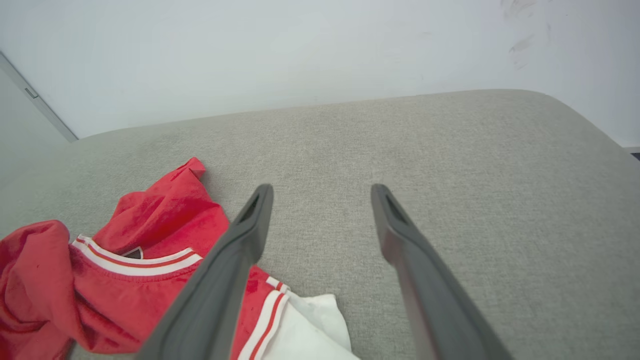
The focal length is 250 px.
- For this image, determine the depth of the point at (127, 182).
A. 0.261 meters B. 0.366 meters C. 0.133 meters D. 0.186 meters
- B.
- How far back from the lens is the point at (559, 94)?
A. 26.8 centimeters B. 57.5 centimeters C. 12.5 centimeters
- B.
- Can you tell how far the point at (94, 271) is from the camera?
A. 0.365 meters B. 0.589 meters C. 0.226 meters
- C.
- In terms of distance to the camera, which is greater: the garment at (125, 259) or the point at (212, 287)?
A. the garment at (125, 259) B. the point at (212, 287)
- A.
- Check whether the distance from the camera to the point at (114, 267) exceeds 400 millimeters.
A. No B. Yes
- A.
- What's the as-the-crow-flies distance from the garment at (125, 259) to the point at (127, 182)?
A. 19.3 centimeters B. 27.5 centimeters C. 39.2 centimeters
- A.
